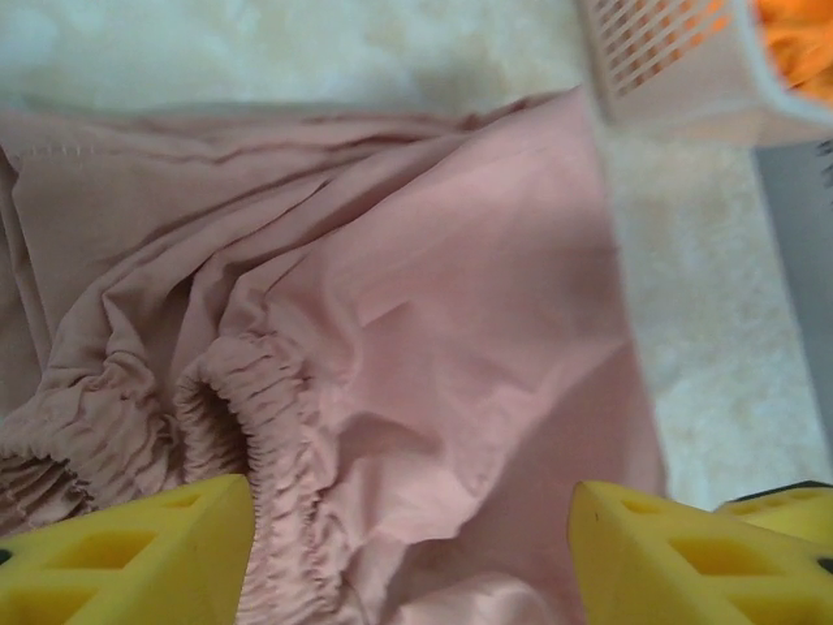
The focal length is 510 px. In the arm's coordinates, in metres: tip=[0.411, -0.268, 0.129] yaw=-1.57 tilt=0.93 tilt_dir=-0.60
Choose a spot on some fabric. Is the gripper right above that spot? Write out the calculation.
Fabric: at (359, 313)
Where the gripper would land: (283, 487)
Error right in the image ≈ 0.034 m
Error up in the image ≈ 0.059 m
Image right, in the arm's axes = (cos(yaw), sin(yaw)) = (cos(-1.57), sin(-1.57)) = (0.001, -1.000)
Image up, in the arm's axes = (-sin(yaw), cos(yaw)) = (1.000, 0.001)
Move = error right × image right + error up × image up = 0.034 × (0.001, -1.000) + 0.059 × (1.000, 0.001) = (0.059, -0.034) m
Target = tip + move = (0.411, -0.268) + (0.059, -0.034) = (0.470, -0.302) m
Distance to move = √(0.059² + (-0.034)²) = 0.068 m
Lined up (within 0.02 m)? 0.068 ≥ 0.02, so no
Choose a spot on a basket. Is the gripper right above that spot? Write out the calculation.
Basket: at (683, 68)
Where the gripper would land: (283, 487)
Error right in the image ≈ 0.215 m
Error up in the image ≈ 0.227 m
Image right, in the arm's axes = (cos(yaw), sin(yaw)) = (cos(-1.57), sin(-1.57)) = (0.001, -1.000)
Image up, in the arm's axes = (-sin(yaw), cos(yaw)) = (1.000, 0.001)
Move = error right × image right + error up × image up = 0.215 × (0.001, -1.000) + 0.227 × (1.000, 0.001) = (0.227, -0.215) m
Target = tip + move = (0.411, -0.268) + (0.227, -0.215) = (0.638, -0.483) m
Distance to move = √(0.227² + (-0.215)²) = 0.313 m
Lined up (within 0.02 m)? 0.313 ≥ 0.02, so no
